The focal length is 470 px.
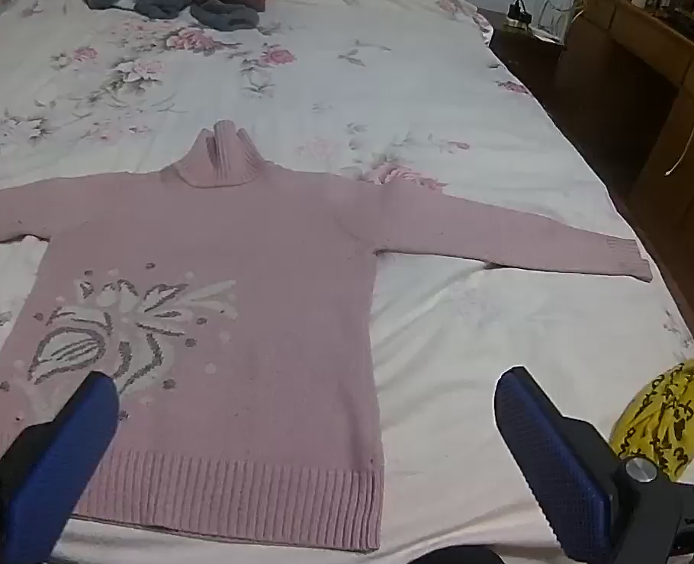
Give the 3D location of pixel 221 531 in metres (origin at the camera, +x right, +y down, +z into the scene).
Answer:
(-0.110, 0.235, 0.381)

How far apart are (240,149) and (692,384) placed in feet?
2.598

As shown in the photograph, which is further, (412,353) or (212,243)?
(212,243)

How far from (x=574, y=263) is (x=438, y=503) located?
0.435m

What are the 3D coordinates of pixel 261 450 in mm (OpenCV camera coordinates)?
(-81, 166, 433)

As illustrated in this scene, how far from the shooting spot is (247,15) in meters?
1.168

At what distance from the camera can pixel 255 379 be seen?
1.594ft

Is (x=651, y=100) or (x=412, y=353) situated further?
(x=651, y=100)

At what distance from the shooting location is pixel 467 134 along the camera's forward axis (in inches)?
35.52

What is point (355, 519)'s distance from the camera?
1.316 feet

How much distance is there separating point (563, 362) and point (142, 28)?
131.7 centimetres

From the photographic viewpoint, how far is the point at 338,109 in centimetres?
90.7

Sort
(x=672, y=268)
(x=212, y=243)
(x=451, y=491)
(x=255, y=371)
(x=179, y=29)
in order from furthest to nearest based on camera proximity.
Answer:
(x=672, y=268)
(x=179, y=29)
(x=212, y=243)
(x=255, y=371)
(x=451, y=491)

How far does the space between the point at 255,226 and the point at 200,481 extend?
37.1cm

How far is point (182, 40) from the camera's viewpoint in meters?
1.073

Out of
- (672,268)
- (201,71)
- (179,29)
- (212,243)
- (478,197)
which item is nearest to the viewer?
(212,243)

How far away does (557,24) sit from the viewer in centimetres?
200.1

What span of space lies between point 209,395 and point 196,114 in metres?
0.626

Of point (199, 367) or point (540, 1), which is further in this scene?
point (540, 1)

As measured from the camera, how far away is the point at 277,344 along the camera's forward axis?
1.708 feet

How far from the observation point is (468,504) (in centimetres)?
42.3

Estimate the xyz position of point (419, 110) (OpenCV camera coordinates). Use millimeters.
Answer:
(158, -360, 942)

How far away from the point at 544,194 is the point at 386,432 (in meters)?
0.546
